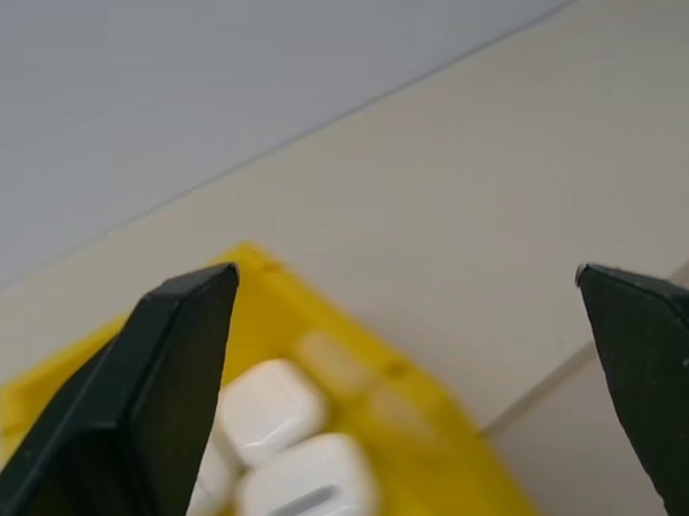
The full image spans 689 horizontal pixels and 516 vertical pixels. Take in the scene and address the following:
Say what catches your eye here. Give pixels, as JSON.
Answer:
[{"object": "bin", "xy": [460, 471]}]

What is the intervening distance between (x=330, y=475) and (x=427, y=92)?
465 mm

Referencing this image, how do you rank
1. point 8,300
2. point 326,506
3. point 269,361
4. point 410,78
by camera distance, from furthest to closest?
1. point 410,78
2. point 8,300
3. point 269,361
4. point 326,506

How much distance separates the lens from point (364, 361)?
157mm

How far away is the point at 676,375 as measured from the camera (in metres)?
0.07

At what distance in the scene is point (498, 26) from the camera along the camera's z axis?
0.61 m

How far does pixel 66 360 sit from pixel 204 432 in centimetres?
15.7

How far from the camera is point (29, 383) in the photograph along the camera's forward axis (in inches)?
8.16

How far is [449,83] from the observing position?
573mm

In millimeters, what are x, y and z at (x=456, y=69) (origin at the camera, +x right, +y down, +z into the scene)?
(132, -222, 603)

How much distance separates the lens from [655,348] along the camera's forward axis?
0.07 m

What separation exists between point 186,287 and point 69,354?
0.16m

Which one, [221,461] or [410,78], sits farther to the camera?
[410,78]

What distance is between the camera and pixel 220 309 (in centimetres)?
9.2

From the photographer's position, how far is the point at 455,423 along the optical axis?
135 millimetres

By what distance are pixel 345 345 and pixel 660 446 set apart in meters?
0.10

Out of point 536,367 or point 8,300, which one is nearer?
point 536,367

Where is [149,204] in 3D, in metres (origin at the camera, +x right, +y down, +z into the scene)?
(-0.178, -0.049, 0.479)
